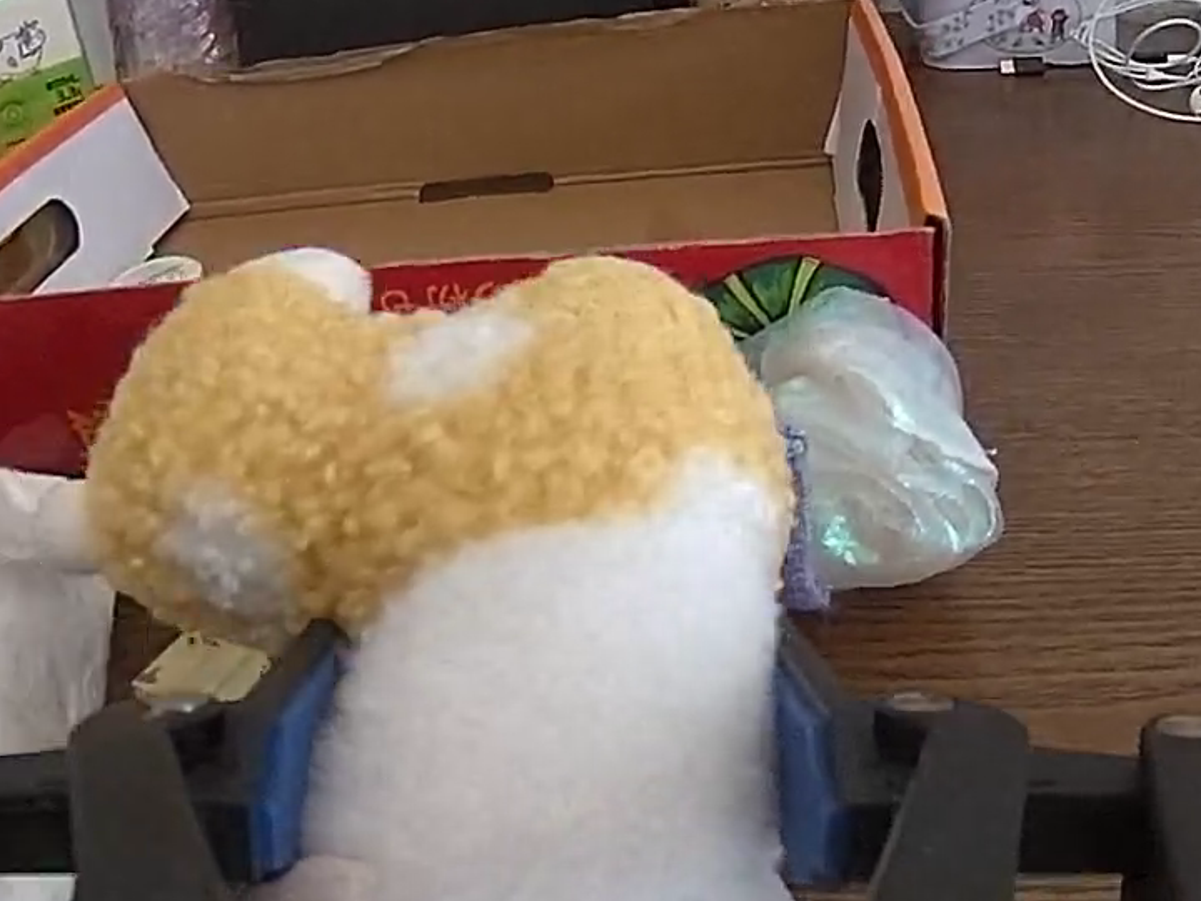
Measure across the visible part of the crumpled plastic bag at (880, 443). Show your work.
Physical span ≈ 6.6 cm
Opposite edges: (831, 291), (925, 578)
Apparent span = √((925 - 831)² + (578 - 291)²) = 302 px
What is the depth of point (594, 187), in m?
0.510
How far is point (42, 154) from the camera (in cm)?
46.6
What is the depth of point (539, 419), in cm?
13.5
